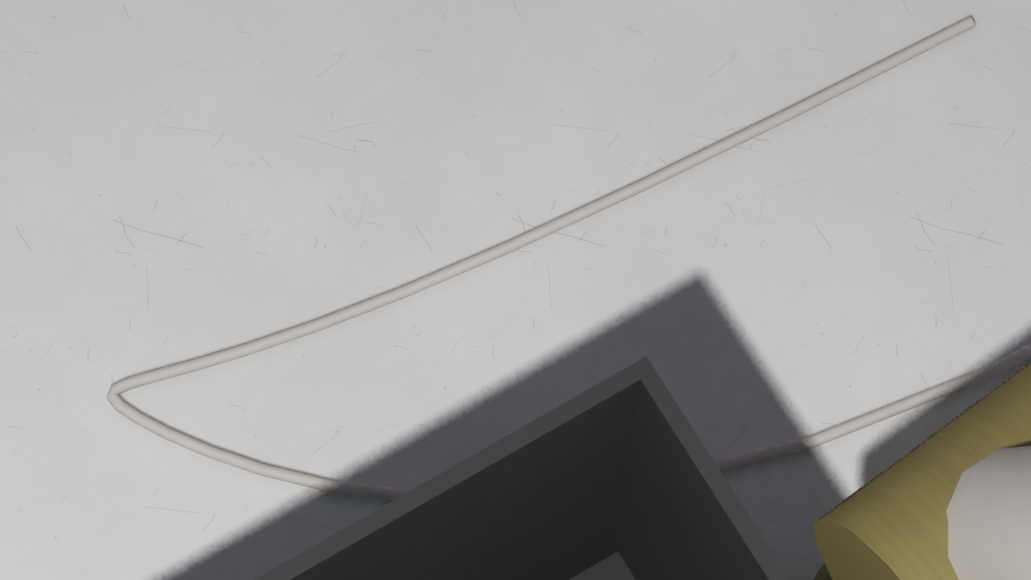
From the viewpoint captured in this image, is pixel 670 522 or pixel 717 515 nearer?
pixel 717 515

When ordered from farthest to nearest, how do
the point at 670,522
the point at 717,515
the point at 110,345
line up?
the point at 110,345, the point at 670,522, the point at 717,515

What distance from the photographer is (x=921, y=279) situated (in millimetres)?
1423

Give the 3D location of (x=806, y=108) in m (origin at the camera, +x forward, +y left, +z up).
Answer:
(1.443, -0.118, 0.074)

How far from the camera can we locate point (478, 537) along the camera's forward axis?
124.1 cm

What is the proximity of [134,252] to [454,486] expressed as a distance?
302mm

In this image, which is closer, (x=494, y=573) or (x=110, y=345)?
(x=494, y=573)

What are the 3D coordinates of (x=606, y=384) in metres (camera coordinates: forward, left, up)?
(1.176, -0.030, -0.031)

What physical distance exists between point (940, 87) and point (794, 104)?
2.40 inches

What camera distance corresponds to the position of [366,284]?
1420 millimetres

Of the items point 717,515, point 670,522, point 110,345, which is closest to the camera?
point 717,515

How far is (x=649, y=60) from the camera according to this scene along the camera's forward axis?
4.769 feet

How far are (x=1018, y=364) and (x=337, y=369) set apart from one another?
27.1 cm

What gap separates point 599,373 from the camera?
1409mm

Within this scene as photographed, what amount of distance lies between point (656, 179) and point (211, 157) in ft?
0.592

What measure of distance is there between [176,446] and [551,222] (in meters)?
0.175

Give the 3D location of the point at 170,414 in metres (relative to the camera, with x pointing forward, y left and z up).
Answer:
(1.402, 0.136, -0.049)

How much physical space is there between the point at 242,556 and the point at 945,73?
34.9 centimetres

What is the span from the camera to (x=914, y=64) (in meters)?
1.454

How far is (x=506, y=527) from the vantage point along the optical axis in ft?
4.103

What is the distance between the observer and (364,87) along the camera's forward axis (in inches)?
57.04

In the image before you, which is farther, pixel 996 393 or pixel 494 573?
pixel 494 573

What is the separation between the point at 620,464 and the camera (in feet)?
4.140
